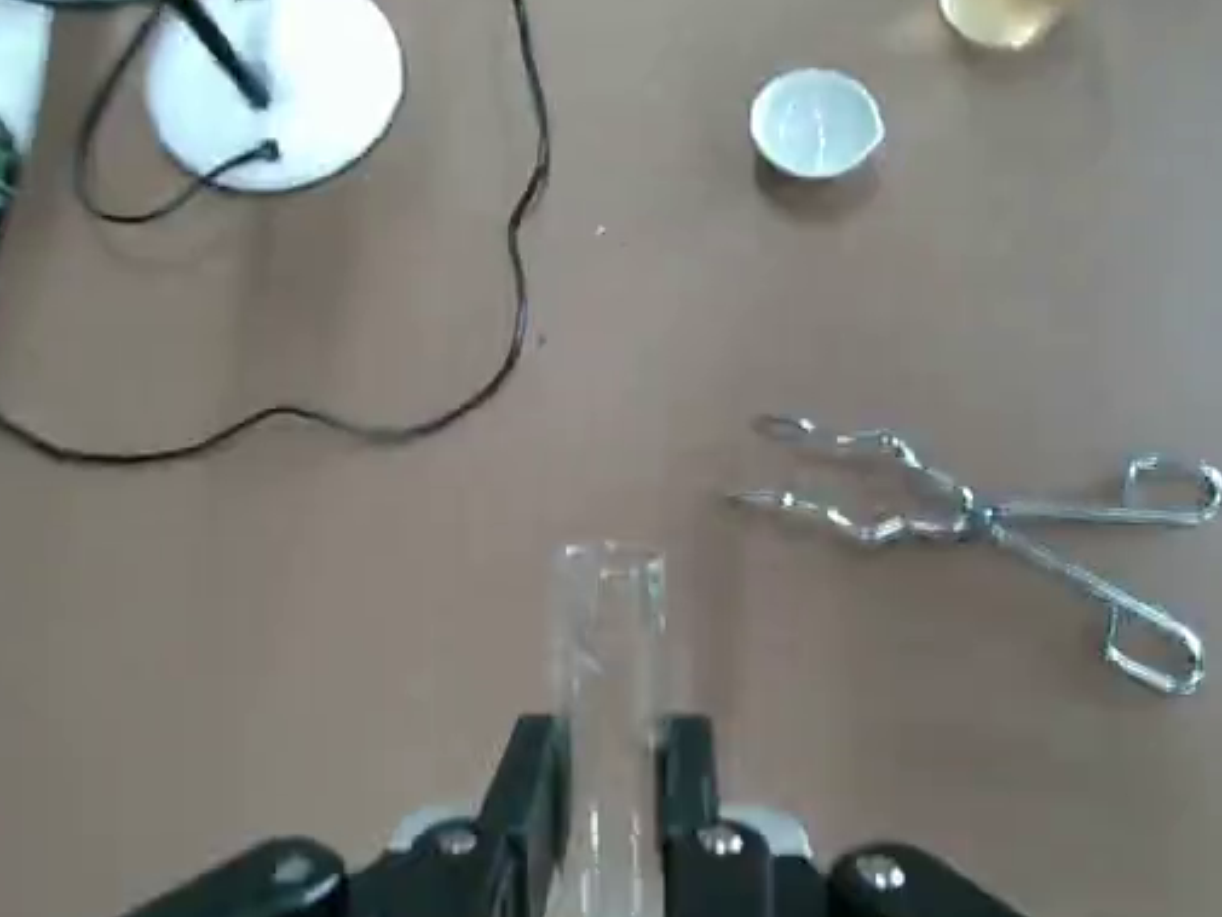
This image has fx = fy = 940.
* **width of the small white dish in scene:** 2.6 inches.
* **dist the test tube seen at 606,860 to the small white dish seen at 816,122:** 16.8 inches.
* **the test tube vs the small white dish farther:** The small white dish.
